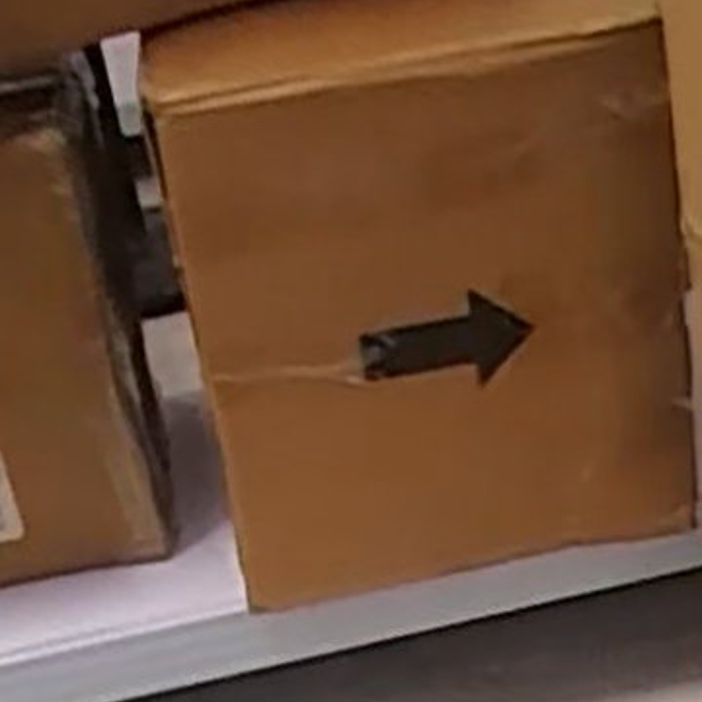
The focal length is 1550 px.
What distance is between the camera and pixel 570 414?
98.6 centimetres

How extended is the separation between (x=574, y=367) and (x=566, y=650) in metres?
0.262

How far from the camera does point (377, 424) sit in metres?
0.970

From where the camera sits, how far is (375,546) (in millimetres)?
999

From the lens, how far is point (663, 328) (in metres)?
0.979

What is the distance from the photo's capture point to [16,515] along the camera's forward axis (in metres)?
1.077

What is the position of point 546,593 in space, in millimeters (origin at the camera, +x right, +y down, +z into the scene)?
(135, 167, 1056)

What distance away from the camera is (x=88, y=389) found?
1069 millimetres

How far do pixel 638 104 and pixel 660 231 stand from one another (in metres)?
0.081

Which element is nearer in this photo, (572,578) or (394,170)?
(394,170)

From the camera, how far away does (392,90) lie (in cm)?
89.3

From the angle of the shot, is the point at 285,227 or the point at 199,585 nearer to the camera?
the point at 285,227

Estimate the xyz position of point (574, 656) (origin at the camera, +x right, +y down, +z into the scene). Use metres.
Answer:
(0.165, 0.226, 1.130)

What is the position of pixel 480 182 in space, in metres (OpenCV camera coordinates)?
(0.077, -0.099, 0.921)

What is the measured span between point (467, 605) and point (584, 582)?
85mm

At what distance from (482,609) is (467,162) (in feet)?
1.043

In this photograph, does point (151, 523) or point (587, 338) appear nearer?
point (587, 338)

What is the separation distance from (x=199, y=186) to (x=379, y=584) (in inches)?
11.19

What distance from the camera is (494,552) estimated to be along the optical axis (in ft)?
3.327

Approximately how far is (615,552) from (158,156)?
39.7cm

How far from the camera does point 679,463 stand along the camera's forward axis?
100.5 centimetres
